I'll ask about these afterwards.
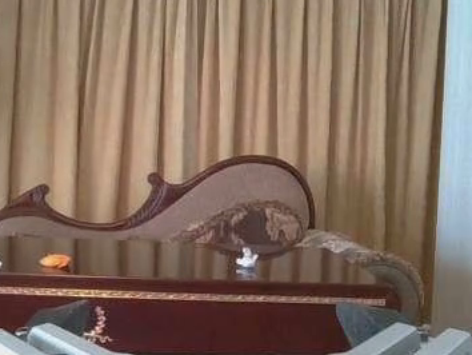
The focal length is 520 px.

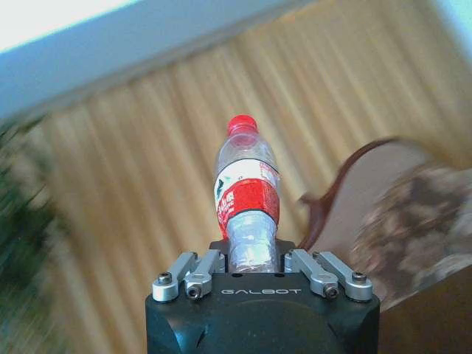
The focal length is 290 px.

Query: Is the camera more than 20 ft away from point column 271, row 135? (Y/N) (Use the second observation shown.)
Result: N
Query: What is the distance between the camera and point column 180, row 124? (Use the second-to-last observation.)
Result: 10.0 ft
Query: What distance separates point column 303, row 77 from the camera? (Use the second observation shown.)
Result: 7.6 ft
